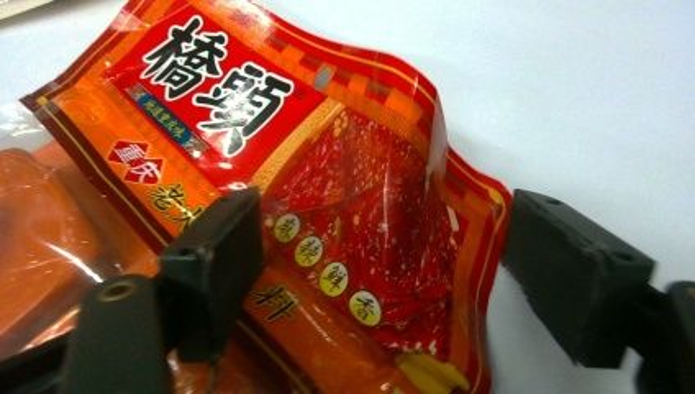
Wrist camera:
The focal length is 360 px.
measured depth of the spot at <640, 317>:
6.2 cm
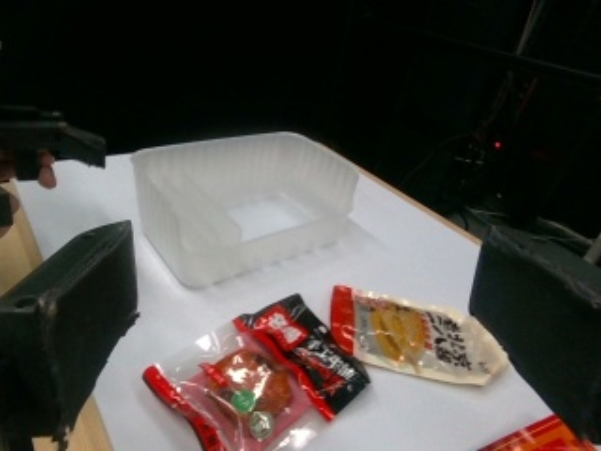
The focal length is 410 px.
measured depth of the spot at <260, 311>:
36.6 cm
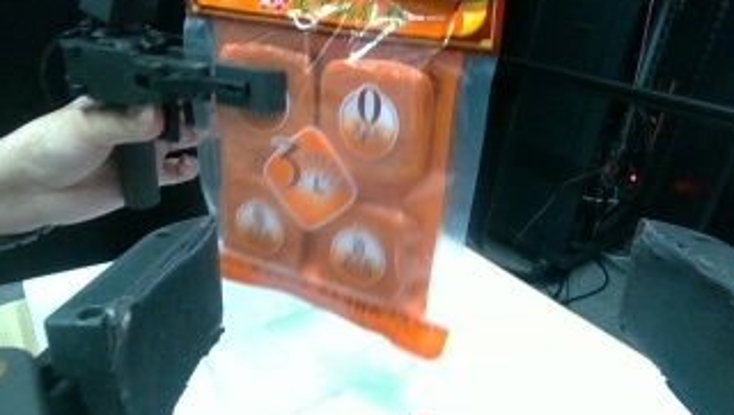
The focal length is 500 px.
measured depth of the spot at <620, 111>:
182.6 cm
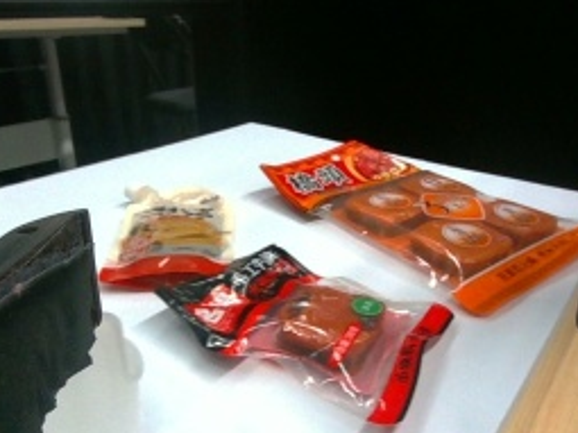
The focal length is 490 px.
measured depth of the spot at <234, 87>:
161.1 cm
